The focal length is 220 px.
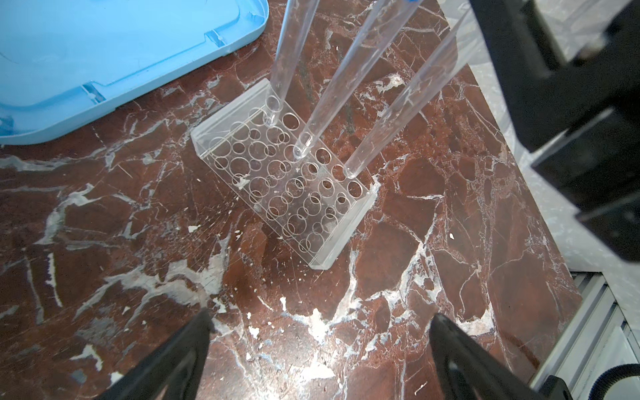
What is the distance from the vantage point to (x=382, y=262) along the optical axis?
0.226 m

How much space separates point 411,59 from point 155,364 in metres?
0.386

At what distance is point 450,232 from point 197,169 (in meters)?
0.277

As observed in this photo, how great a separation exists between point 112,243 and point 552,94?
23.3 cm

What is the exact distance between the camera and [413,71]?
31.4 cm

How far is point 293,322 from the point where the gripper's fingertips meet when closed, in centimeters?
10.1

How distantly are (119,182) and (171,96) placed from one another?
7.7cm

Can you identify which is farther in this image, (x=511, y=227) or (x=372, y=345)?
(x=511, y=227)

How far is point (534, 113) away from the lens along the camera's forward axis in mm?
69

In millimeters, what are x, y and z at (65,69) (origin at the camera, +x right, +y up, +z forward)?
(-182, 87, 161)

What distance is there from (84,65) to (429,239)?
0.341 m

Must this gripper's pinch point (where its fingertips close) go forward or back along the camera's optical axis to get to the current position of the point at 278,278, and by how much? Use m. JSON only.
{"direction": "forward", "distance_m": 0.092}

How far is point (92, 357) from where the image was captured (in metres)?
0.137

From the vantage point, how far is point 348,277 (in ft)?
0.686

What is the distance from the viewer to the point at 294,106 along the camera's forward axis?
0.230 meters

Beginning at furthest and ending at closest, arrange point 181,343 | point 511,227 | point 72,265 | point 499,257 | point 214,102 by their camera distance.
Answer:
point 511,227 > point 499,257 > point 214,102 > point 72,265 > point 181,343

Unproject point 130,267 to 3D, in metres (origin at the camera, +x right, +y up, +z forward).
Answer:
(-0.129, -0.044, 0.153)

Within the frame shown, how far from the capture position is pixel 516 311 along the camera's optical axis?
0.279 meters

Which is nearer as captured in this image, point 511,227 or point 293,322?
point 293,322

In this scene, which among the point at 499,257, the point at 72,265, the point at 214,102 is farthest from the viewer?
the point at 499,257

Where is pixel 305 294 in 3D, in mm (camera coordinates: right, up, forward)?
(-11, -76, 191)

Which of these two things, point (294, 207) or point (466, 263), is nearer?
point (294, 207)

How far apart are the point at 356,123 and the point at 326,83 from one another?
0.054 meters

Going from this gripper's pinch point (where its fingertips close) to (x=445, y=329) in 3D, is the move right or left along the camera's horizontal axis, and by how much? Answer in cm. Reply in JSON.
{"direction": "right", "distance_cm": 4.8}

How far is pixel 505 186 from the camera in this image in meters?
0.331

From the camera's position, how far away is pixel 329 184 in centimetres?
22.1

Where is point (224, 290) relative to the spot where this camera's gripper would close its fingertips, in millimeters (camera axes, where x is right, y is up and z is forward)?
(-71, -14, 76)
